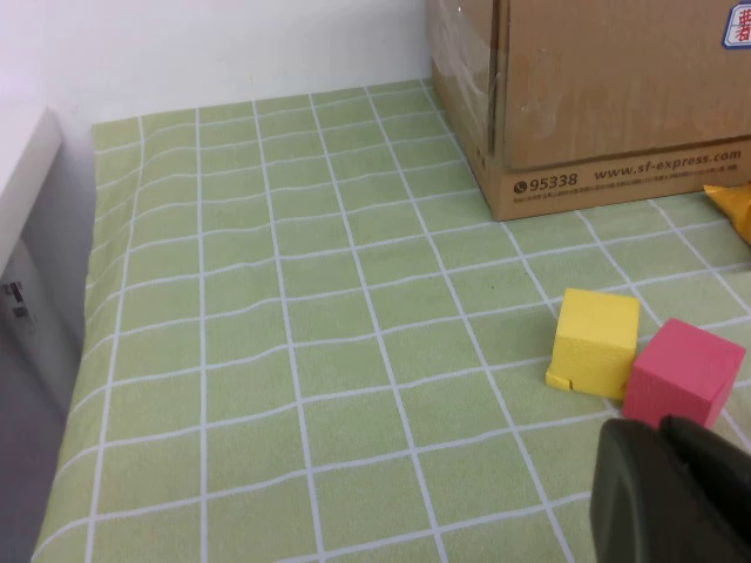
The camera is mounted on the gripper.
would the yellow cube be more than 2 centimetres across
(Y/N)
Y
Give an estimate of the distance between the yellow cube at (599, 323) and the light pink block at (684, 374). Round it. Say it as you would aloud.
five centimetres
